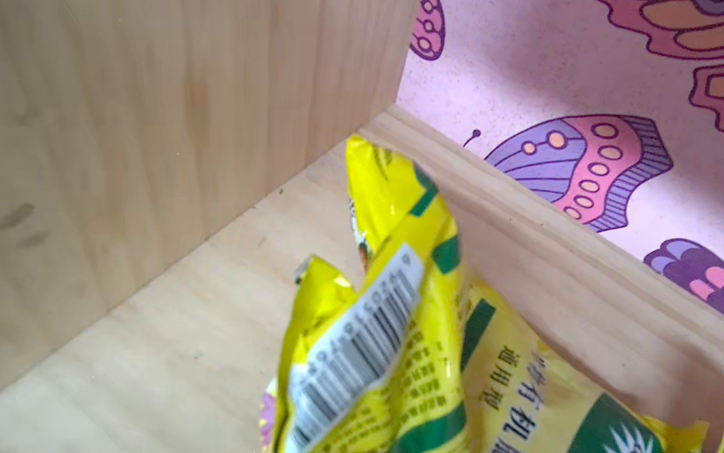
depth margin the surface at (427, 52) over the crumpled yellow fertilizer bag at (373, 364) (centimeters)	29.6
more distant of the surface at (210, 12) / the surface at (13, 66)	surface at (210, 12)
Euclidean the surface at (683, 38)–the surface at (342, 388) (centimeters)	30.8
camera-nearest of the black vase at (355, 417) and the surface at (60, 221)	black vase not visible
